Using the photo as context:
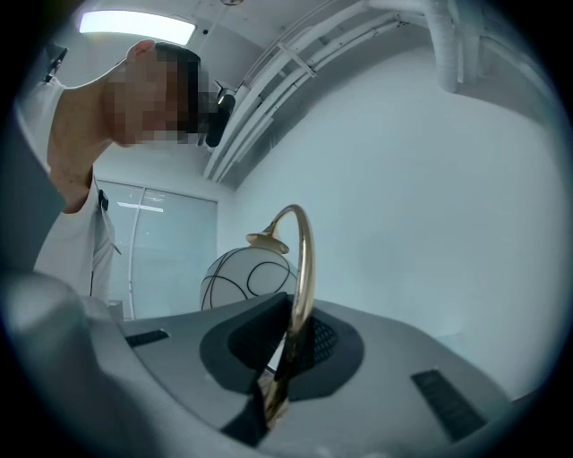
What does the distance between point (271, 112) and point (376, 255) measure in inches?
65.41

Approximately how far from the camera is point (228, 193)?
214.9cm

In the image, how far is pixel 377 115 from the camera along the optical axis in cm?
70.1

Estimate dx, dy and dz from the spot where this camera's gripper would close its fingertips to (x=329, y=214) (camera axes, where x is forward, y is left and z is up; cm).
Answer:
(80.0, -29.7, 13.1)

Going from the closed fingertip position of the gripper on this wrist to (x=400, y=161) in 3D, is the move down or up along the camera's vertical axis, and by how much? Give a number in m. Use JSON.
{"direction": "up", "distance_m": 0.423}

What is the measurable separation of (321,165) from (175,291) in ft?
6.895

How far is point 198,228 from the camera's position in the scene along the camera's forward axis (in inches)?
66.78

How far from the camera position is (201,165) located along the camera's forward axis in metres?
1.940

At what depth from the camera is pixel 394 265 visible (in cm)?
57.7

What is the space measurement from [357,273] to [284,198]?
0.891m

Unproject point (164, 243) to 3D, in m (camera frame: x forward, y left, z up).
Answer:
(1.352, 1.543, -0.231)

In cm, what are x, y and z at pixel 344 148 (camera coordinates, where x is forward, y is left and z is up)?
(88.1, -42.4, 56.8)

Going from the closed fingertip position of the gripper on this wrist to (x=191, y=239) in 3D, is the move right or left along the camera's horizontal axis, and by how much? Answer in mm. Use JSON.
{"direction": "left", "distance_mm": 1283}

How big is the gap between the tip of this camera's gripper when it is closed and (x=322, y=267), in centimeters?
84.3

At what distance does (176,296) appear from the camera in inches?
50.17

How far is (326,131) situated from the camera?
3.344 ft

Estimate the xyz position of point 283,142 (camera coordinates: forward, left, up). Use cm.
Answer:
(144.1, 4.2, 97.1)

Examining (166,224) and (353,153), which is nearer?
(353,153)

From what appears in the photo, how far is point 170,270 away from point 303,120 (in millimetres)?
2356

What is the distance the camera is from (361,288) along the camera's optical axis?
0.675m

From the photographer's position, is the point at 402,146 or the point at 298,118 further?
the point at 298,118

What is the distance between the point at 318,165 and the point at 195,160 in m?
2.054

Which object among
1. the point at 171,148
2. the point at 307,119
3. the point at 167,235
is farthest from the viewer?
the point at 171,148

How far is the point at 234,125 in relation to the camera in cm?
130.5

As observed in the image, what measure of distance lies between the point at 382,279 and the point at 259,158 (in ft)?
6.372

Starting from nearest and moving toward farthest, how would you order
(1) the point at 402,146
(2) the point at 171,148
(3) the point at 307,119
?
(1) the point at 402,146, (3) the point at 307,119, (2) the point at 171,148
